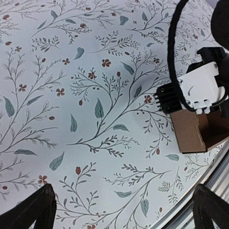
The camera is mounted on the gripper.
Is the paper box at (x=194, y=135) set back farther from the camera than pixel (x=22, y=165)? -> Yes
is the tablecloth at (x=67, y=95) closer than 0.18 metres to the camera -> No
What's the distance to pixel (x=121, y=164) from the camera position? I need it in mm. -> 240 millimetres
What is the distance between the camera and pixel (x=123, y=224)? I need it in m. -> 0.219 metres
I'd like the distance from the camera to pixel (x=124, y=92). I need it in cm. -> 26.9 centimetres
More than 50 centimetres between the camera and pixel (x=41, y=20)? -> No
